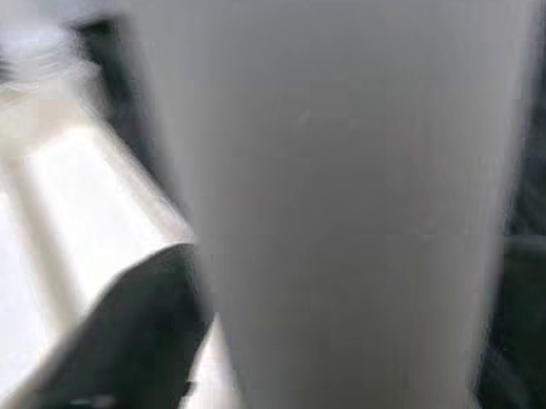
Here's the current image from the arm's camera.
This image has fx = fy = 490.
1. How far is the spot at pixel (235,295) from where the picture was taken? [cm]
Roughly 6.1cm.
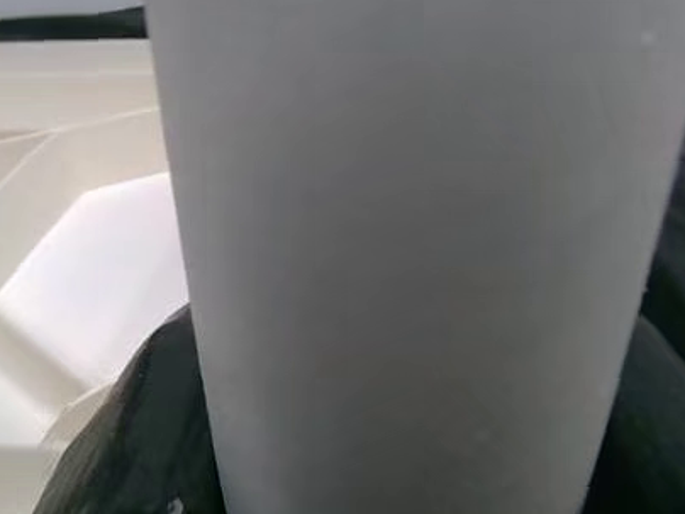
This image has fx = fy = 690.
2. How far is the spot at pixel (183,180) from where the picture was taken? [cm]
Roughly 5.5cm.
